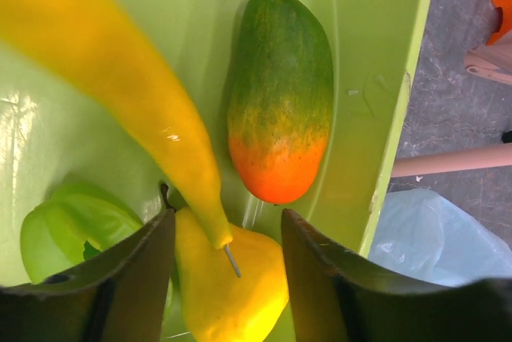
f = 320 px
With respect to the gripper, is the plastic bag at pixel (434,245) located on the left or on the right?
Right.

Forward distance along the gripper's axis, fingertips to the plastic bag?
21 millimeters.

